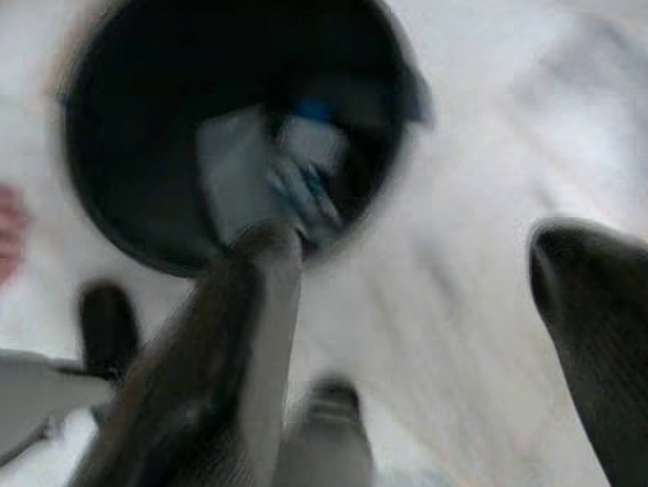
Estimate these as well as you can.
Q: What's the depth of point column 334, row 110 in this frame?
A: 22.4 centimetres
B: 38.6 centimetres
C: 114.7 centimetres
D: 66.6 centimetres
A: D
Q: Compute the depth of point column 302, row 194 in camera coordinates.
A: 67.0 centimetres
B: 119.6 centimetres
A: A
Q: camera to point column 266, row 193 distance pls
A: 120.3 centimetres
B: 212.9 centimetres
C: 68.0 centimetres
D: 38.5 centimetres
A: C
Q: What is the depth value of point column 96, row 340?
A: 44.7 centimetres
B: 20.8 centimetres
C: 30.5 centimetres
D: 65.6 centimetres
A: D
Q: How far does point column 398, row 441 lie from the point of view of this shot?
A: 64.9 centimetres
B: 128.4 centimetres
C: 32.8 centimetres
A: A
